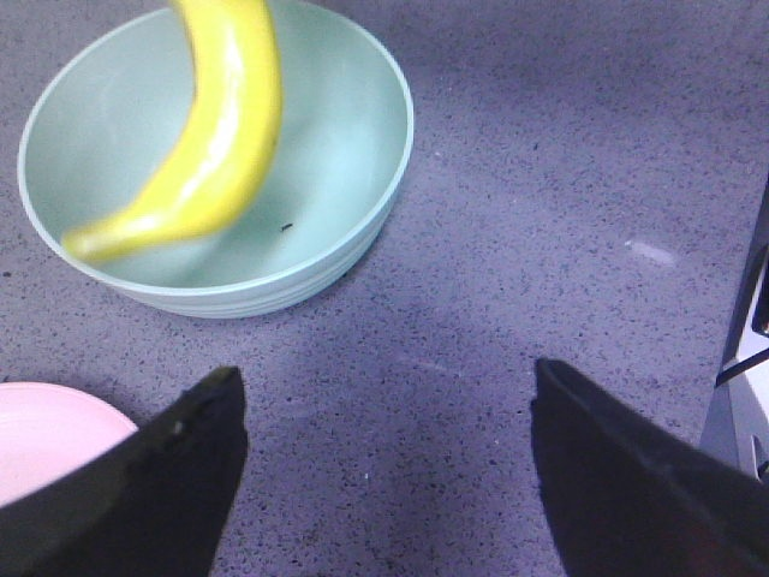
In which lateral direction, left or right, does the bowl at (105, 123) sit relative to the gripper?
Left
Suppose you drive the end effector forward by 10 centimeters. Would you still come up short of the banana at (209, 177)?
Yes
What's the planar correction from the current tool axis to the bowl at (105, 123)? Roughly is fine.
Left by 16 centimeters, up by 3 centimeters
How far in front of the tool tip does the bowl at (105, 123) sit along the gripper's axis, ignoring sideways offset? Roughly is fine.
About 25 centimeters
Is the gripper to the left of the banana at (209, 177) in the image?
No
